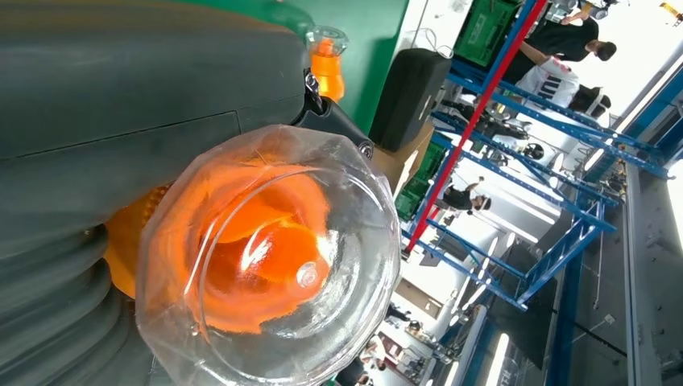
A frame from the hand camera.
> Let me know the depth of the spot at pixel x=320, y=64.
47.4 cm
